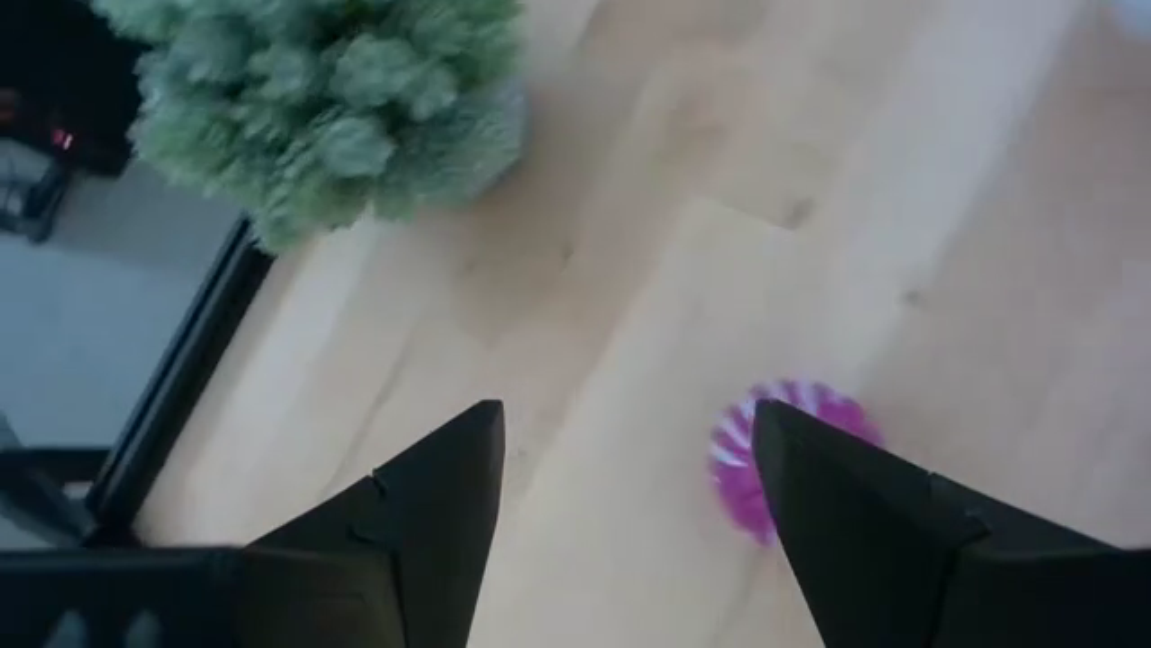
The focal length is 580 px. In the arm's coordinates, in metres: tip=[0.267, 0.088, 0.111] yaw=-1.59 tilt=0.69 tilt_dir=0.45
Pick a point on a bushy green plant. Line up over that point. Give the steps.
Bushy green plant: at (333, 107)
Spot straight below the gripper: (707, 451)
Offset right in the picture ≈ -0.100 m
Offset up in the picture ≈ 0.106 m
Picture right, in the arm's axes = (cos(yaw), sin(yaw)) = (cos(-1.59), sin(-1.59)) = (-0.019, -1.000)
Picture up, in the arm's axes = (-sin(yaw), cos(yaw)) = (1.000, -0.019)
Move = offset right × picture right + offset up × picture up = -0.100 × (-0.019, -1.000) + 0.106 × (1.000, -0.019) = (0.108, 0.098) m
Target = tip + move = (0.267, 0.088) + (0.108, 0.098) = (0.375, 0.186) m
Distance to move = √(0.108² + 0.098²) = 0.146 m
Lined up before moving (within 0.02 m)? 0.146 ≥ 0.02, so no
